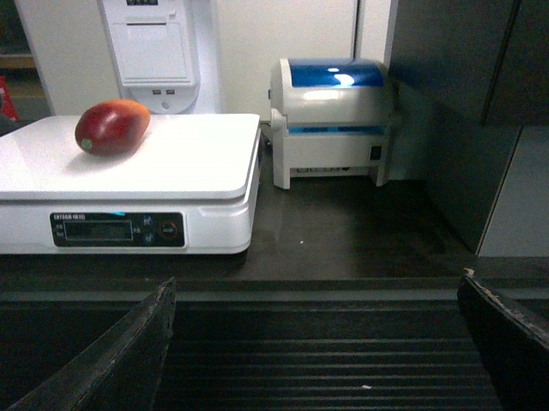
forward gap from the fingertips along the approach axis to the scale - 209 mm.
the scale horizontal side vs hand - Left.
